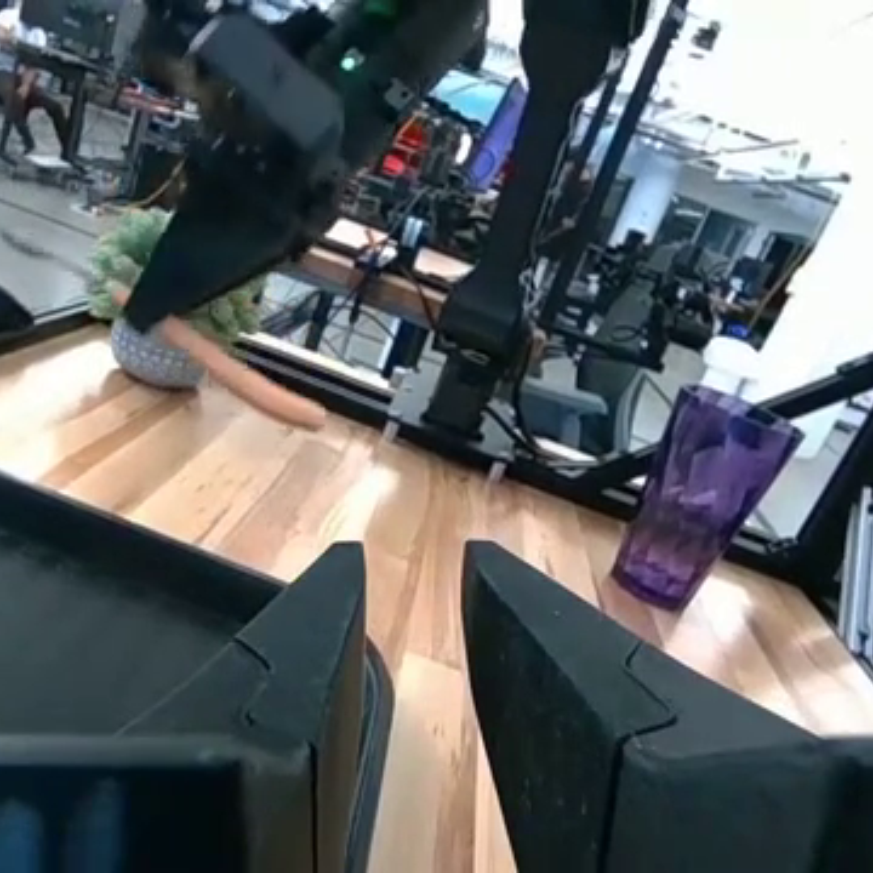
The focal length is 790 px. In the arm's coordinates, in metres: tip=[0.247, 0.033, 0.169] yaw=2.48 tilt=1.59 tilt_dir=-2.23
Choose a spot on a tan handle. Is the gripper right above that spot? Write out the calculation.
Tan handle: pixel (243, 384)
Going straight down, the gripper lands: below the picture
Error right in the picture ≈ -0.043 m
Error up in the picture ≈ 0.228 m
Picture right, in the arm's axes = (cos(yaw), sin(yaw)) = (cos(2.48), sin(2.48)) = (-0.789, 0.614)
Picture up, in the arm's axes = (-sin(yaw), cos(yaw)) = (-0.614, -0.789)
Move = error right · picture right + error up · picture up = -0.043 · (-0.789, 0.614) + 0.228 · (-0.614, -0.789) = (-0.106, -0.206) m
New position = tip + move = (0.247, 0.033) + (-0.106, -0.206) = (0.141, -0.173) m
Distance to move = √((-0.106)² + (-0.206)²) = 0.232 m
Lined up (within 0.02 m)? 0.232 ≥ 0.02, so no
